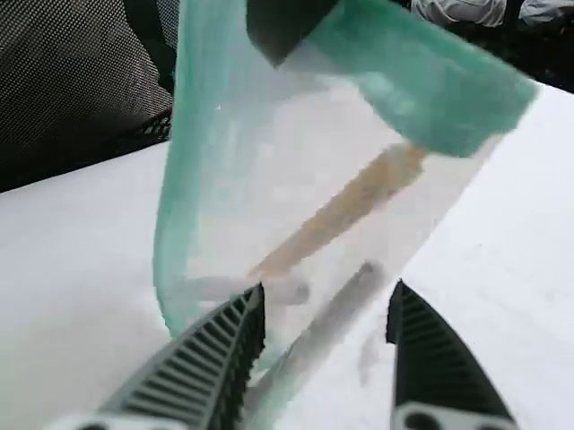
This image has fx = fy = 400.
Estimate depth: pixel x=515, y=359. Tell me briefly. Pixel x=515, y=359 appears at a camera distance of 10.8 inches.
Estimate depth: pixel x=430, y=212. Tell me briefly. Pixel x=430, y=212 appears at a camera distance of 15.2 inches.
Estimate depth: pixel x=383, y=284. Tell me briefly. Pixel x=383, y=284 appears at a camera distance of 12.8 inches.
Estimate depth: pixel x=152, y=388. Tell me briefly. Pixel x=152, y=388 appears at a camera distance of 3.4 inches.
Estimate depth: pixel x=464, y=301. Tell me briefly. Pixel x=464, y=301 appears at a camera distance of 12.2 inches.
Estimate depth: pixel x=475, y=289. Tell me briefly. Pixel x=475, y=289 appears at a camera distance of 12.6 inches.
